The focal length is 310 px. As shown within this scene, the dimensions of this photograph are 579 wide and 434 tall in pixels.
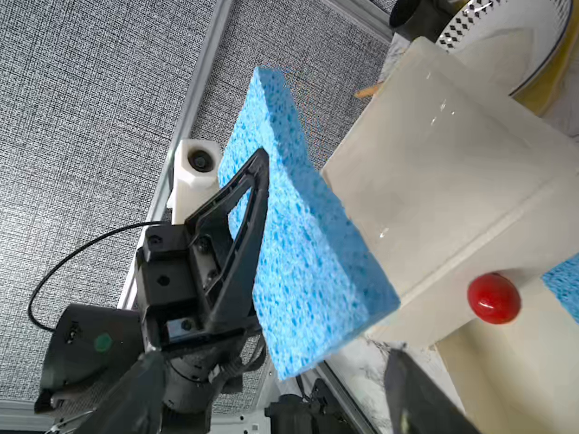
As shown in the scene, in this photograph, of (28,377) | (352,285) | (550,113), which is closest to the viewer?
(352,285)

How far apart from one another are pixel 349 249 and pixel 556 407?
0.376 metres

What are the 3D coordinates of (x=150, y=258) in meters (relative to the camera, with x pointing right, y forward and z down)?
(-0.080, 0.176, 0.022)

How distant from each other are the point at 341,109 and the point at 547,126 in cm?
63.9

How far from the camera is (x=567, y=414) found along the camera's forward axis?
329 millimetres

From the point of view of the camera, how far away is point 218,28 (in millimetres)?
631

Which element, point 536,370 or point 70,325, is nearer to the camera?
point 70,325

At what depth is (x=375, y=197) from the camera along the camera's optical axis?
0.310 metres

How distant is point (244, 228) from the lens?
14.9 centimetres

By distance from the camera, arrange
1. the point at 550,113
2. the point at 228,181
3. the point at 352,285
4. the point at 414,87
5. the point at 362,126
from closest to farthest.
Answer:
the point at 352,285
the point at 228,181
the point at 414,87
the point at 362,126
the point at 550,113

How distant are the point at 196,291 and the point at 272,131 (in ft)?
0.320

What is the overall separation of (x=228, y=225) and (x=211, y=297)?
1.49 inches

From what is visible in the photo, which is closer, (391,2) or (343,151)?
(343,151)

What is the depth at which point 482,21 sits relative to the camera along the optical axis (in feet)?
1.612

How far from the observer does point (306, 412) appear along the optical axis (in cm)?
53.3

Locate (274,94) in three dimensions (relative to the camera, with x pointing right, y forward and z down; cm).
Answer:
(-0.7, 13.8, -5.2)

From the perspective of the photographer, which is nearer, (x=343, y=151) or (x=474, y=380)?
(x=474, y=380)

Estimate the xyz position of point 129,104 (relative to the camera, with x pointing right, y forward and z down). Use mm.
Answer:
(-329, 608, -215)

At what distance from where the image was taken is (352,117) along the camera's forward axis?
808 mm

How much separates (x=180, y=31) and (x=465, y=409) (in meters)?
0.714

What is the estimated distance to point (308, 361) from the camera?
120 millimetres

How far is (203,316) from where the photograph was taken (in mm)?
169

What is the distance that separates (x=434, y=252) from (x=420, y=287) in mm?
27
